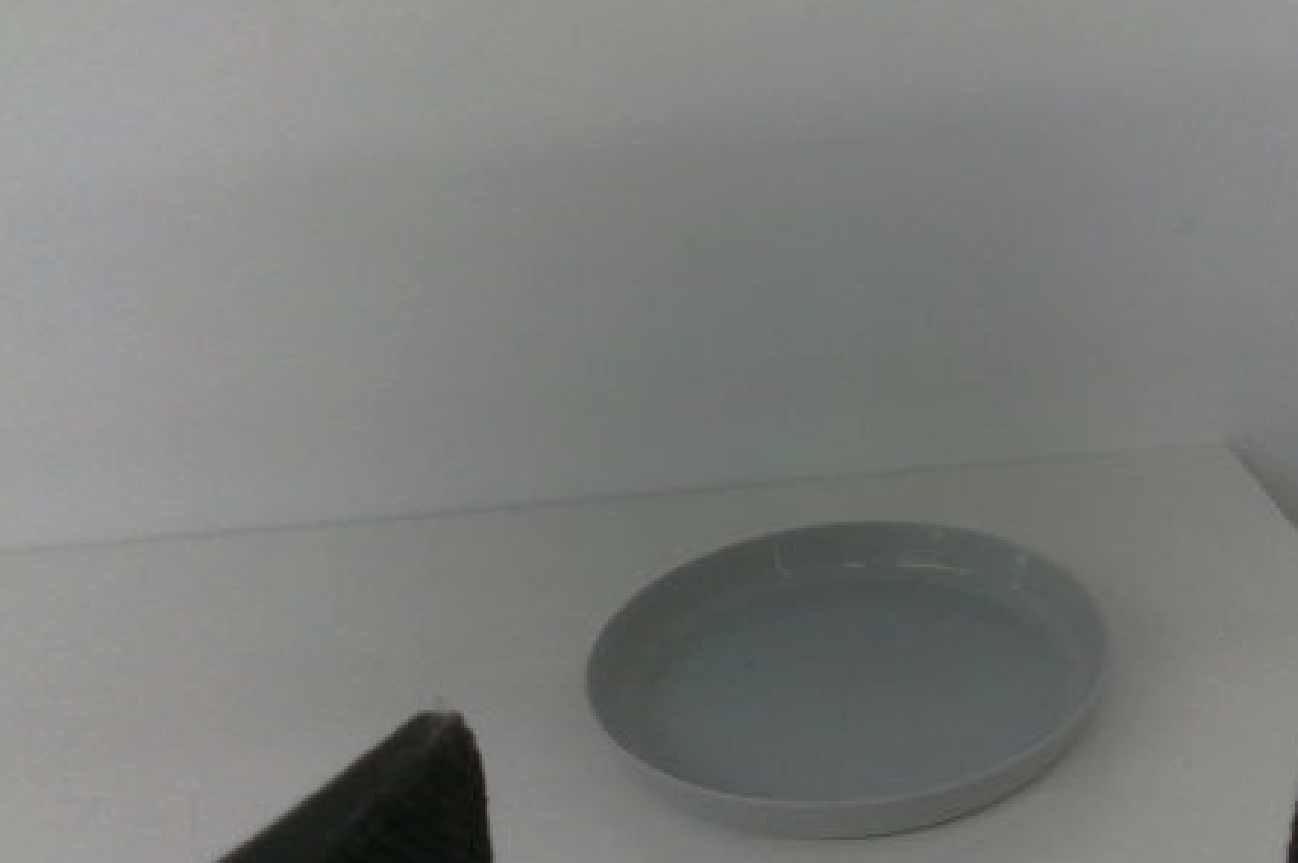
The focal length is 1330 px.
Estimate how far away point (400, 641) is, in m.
0.54
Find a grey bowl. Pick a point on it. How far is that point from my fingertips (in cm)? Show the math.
Where the fingertips would meet: pixel (893, 811), depth ≈ 11.9 cm
Grey bowl: pixel (850, 670), depth ≈ 49.1 cm
Forward = object depth - fingertip depth = 49.1 - 11.9 = 37.2 cm
Right of the fingertips ≈ 0.5 cm
Down from the fingertips ≈ 4.7 cm
Straight-line distance = √(forward² + right² + down²) = √(37.2² + 0.5² + 4.7²) = 37.5 cm
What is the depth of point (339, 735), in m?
0.48
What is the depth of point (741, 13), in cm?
57.5
